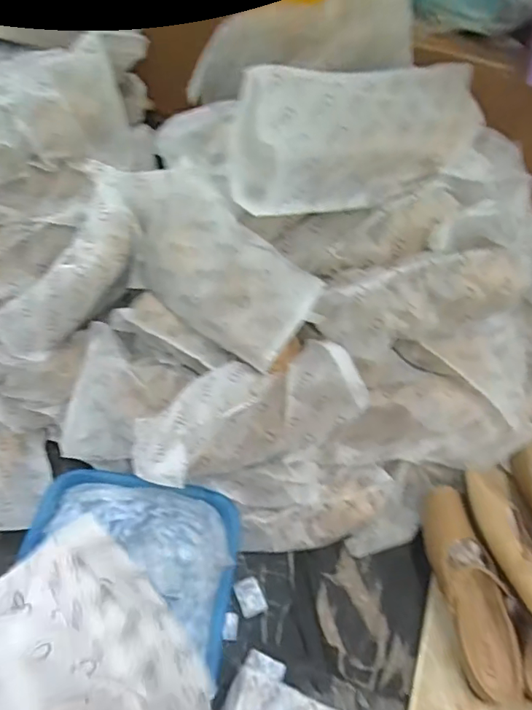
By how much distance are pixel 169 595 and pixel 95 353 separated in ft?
0.963

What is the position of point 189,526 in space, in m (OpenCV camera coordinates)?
(-0.088, 0.197, 0.600)

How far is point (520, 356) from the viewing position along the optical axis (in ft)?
2.381

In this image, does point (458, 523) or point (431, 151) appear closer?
point (431, 151)

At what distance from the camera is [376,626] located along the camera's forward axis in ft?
2.101

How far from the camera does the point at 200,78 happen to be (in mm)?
693

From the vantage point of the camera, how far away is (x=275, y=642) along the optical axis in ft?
2.040

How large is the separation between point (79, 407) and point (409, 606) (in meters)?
0.481

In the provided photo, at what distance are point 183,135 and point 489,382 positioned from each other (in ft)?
1.610

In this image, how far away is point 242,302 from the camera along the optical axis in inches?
23.04

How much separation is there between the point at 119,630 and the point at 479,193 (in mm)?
576

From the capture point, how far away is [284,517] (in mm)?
654

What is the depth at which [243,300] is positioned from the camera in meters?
0.585

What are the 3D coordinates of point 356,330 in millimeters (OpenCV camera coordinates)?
(96, -26, 559)

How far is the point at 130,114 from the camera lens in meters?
0.820

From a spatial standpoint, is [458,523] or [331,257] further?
[458,523]

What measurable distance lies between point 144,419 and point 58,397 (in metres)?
0.135

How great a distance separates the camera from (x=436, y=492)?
692 millimetres

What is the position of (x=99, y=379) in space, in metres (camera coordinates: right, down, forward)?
(-0.199, 0.029, 0.624)

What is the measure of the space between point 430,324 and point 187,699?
0.433 m
